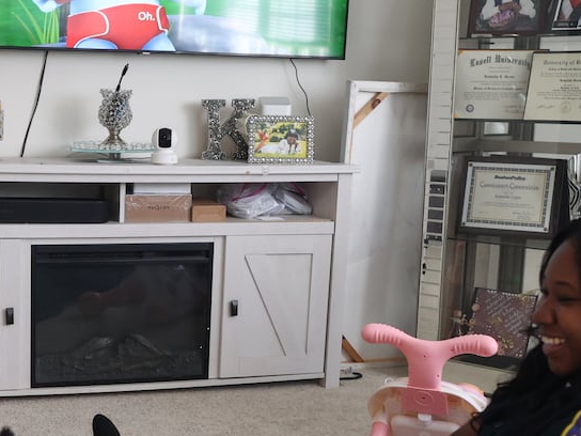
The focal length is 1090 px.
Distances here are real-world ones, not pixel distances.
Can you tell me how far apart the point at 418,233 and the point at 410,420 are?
57.8 inches

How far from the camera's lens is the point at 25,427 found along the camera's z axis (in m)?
2.90

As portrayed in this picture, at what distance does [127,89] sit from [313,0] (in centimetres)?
70

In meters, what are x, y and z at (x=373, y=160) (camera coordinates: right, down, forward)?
(0.28, -0.19, 3.84)

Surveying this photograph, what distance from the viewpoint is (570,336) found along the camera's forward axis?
156cm

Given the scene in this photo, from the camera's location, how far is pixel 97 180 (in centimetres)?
321

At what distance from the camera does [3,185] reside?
3.47m

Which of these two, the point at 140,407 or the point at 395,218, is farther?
the point at 395,218

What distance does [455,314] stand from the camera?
12.4ft

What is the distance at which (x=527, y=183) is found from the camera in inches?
146

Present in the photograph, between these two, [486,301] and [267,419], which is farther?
[486,301]

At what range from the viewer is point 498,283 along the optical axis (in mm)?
3751

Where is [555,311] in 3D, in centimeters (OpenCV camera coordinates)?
(37, 13, 157)

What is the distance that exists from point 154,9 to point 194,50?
0.19m

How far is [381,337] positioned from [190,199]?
3.67 feet

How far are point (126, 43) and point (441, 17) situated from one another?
1.04m

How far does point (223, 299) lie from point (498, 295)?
37.8 inches

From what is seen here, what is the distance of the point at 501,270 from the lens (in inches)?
148

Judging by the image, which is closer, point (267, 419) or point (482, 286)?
point (267, 419)

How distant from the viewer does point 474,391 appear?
2.61 metres

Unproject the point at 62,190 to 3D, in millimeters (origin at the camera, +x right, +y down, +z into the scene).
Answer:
(-750, -91, 3538)
